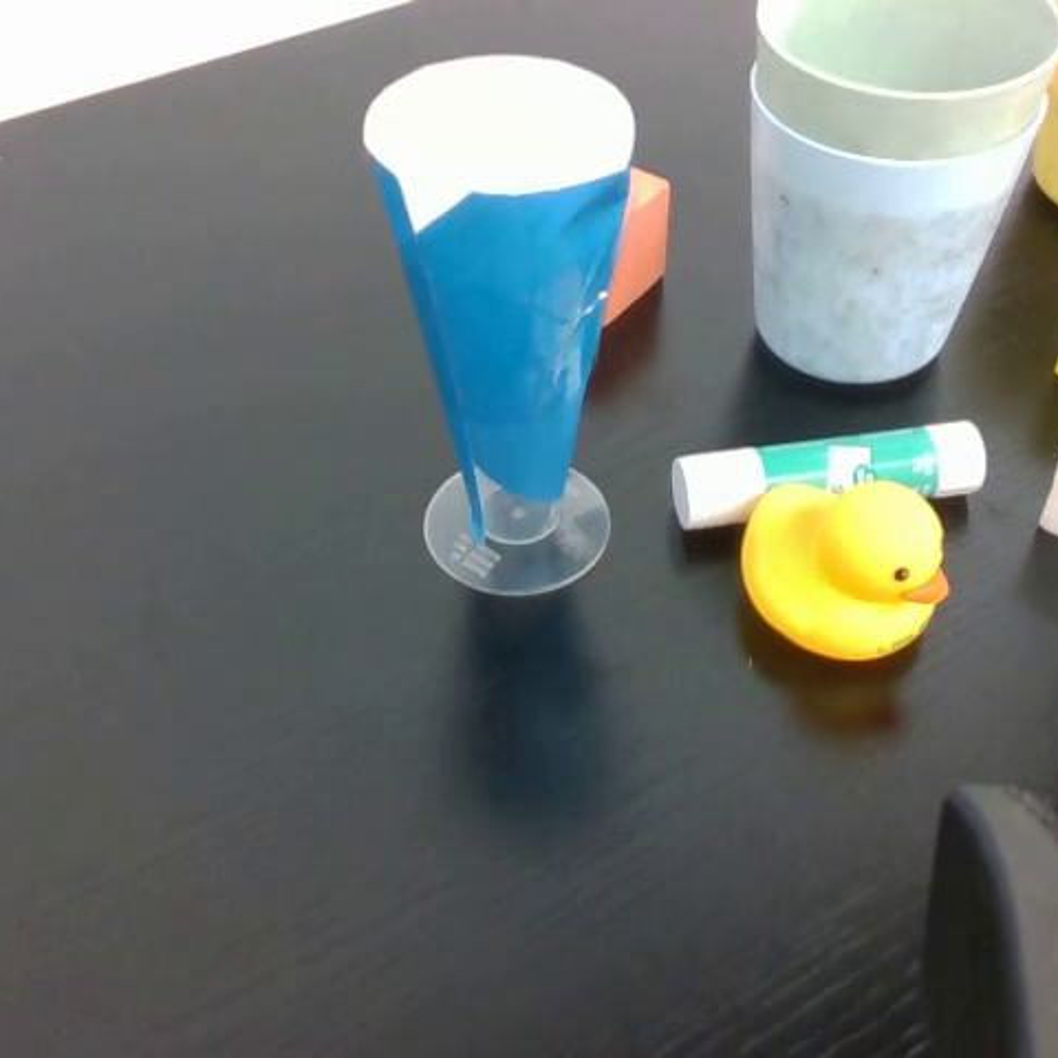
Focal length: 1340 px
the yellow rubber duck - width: 4.9 cm
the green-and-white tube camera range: 36.9 cm
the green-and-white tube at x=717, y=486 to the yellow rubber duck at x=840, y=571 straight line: 4.9 cm
